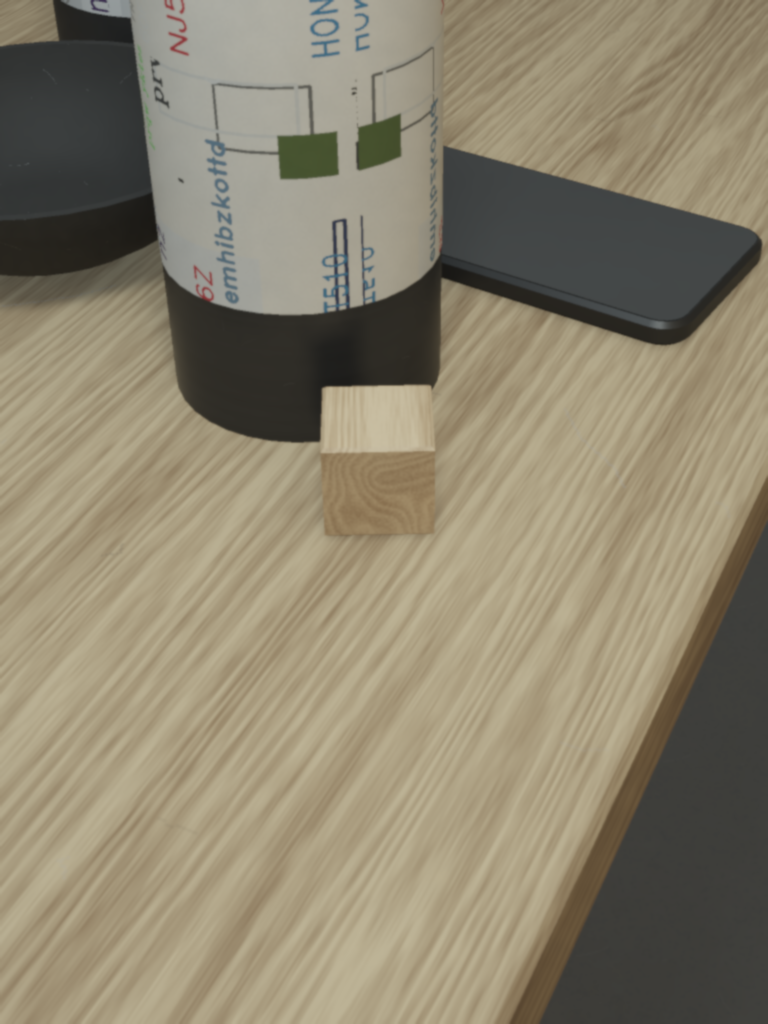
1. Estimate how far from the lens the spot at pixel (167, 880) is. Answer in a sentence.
The estimated depth of the spot at pixel (167, 880) from the camera is 11.3in.
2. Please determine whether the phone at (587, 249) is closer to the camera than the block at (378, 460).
Nope.
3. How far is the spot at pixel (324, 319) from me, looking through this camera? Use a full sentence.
The distance between the camera and the spot at pixel (324, 319) comes out to 14.7in.
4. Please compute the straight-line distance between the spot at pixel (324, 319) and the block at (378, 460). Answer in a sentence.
The distance from the spot at pixel (324, 319) to the block at (378, 460) is 1.8in.
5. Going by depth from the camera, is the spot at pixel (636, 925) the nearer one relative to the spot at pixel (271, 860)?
Nope.
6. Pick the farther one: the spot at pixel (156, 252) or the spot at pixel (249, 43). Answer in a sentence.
As for the spot at pixel (156, 252) and the spot at pixel (249, 43), the farther away is the spot at pixel (156, 252).
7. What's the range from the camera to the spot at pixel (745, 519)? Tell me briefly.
The spot at pixel (745, 519) is at a depth of 14.6in.
